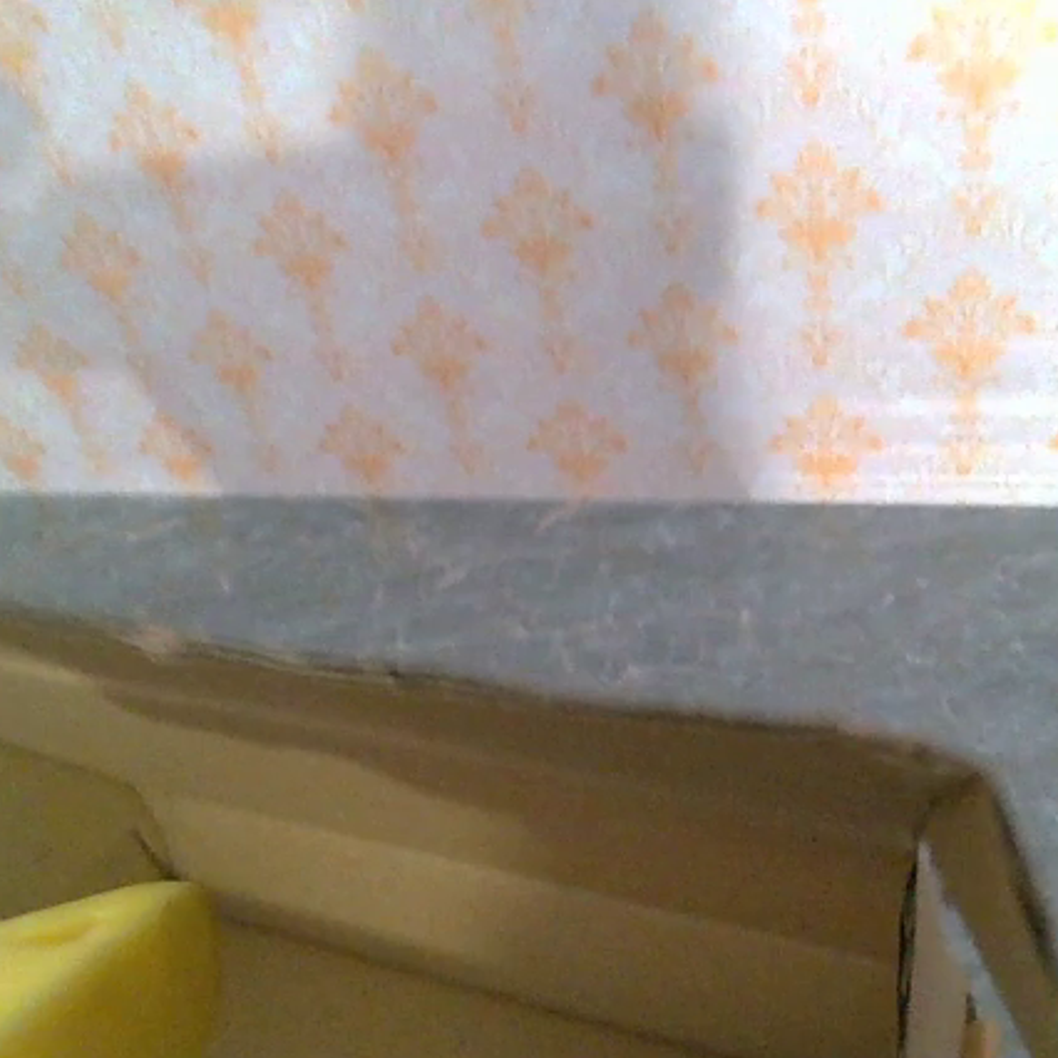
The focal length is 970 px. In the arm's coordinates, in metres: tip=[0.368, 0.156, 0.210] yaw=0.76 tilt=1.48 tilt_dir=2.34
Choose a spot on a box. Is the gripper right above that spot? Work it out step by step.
Box: at (470, 1014)
Where the gripper would land: below the picture
Gap right in the picture ≈ -0.082 m
Gap up in the picture ≈ 0.117 m
Picture right, in the arm's axes = (cos(yaw), sin(yaw)) = (cos(0.76), sin(0.76)) = (0.725, 0.689)
Picture up, in the arm's axes = (-sin(yaw), cos(yaw)) = (-0.689, 0.725)
Move = gap right · picture right + gap up · picture up = -0.082 · (0.725, 0.689) + 0.117 · (-0.689, 0.725) = (-0.140, 0.028) m
Goal = tip + move = (0.368, 0.156) + (-0.140, 0.028) = (0.228, 0.184) m
Length of the move = √((-0.140)² + 0.028²) = 0.143 m
Lined up (within 0.02 m)? 0.143 ≥ 0.02, so no
